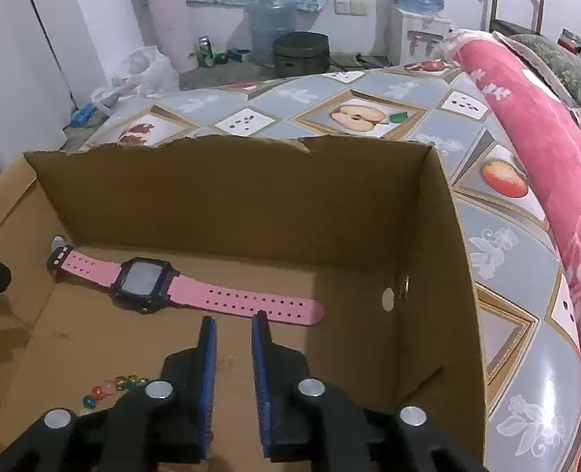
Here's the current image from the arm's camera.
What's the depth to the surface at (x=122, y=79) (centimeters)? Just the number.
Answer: 133.1
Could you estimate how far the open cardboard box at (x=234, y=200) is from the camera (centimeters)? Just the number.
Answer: 21.4
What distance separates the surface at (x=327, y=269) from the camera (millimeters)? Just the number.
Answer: 252
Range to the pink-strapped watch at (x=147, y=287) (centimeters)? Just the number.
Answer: 22.9
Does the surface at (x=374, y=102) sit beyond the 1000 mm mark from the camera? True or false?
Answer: false
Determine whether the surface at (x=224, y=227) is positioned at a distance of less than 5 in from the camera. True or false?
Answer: false
